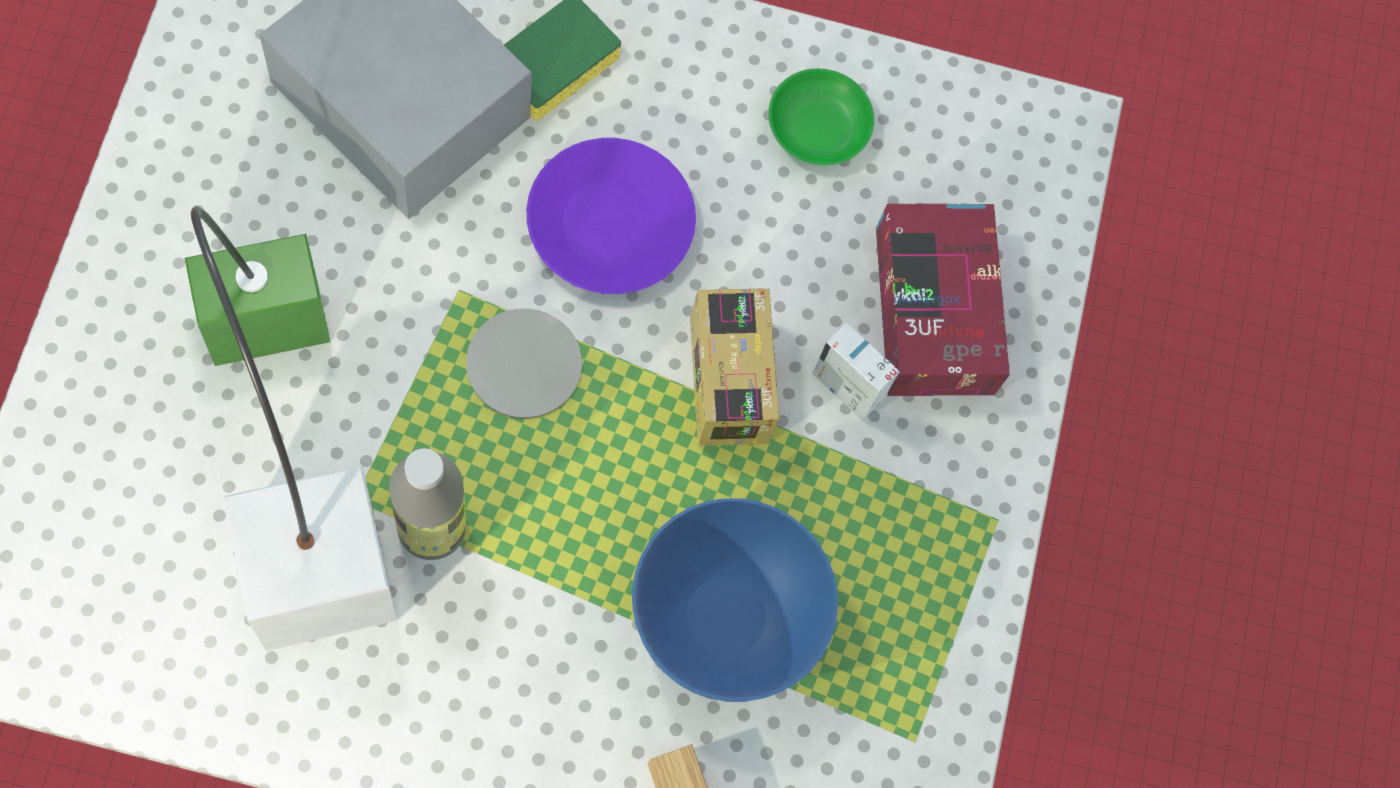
dist the box located at x=734, y=367 to the sponge located at x=563, y=53? Roughly is fine.
about 0.4 meters
The box located at x=734, y=367 is how far from the camera? Roughly is fine.
about 1.7 meters
In three-dimensional space, how far apart are the spot at x=1093, y=340 and the plate located at x=611, y=215? Roughly is fine.
about 1.1 meters
Estimate depth: the sponge located at x=563, y=53. Roughly is fine.
about 1.8 meters
the camera and the plate located at x=611, y=215 more than 3 meters apart? Answer yes or no.
no
Please tell me the depth of the spot at x=1299, y=132 as seen from the camera. Roughly is fine.
about 2.9 meters
Range to the spot at x=729, y=619? Roughly is fine.
about 1.7 meters
